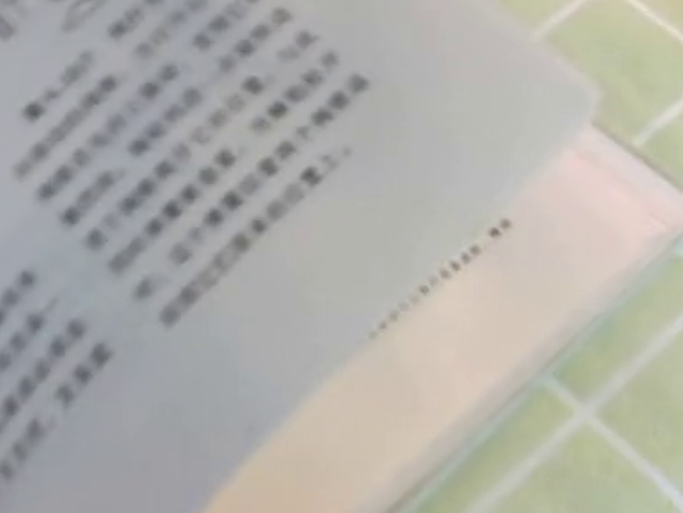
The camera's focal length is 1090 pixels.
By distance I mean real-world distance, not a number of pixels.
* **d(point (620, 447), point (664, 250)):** 5.6 centimetres.
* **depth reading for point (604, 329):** 27.4 centimetres.
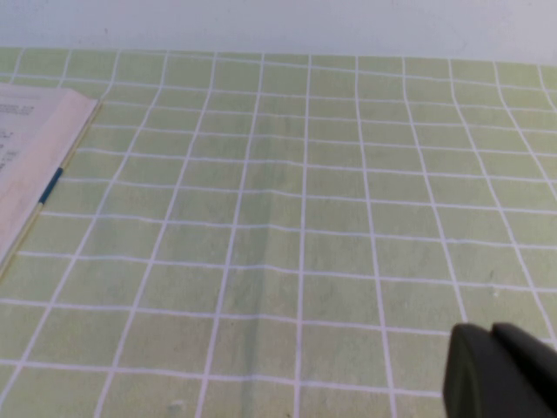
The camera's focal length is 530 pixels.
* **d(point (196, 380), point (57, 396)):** 7.0 centimetres.
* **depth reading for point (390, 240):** 36.7 centimetres.
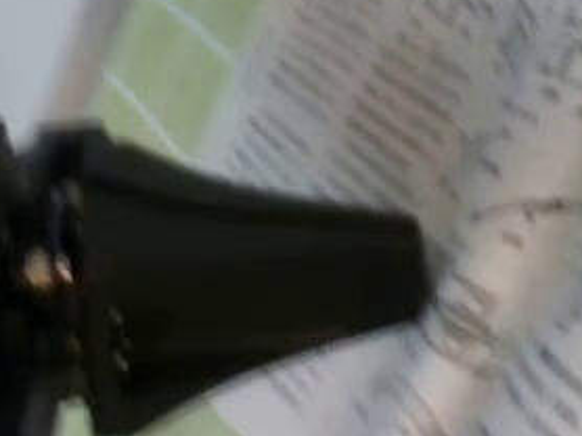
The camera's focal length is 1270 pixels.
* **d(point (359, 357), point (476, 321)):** 3.7 centimetres.
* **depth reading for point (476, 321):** 27.5 centimetres.
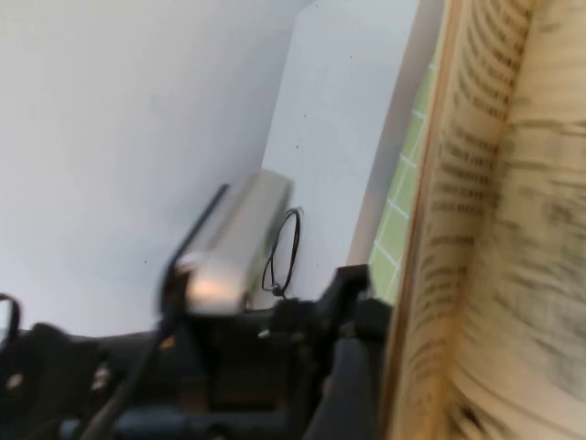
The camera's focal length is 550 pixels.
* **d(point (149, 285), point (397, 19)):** 73.6 centimetres.
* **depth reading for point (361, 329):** 24.3 centimetres.
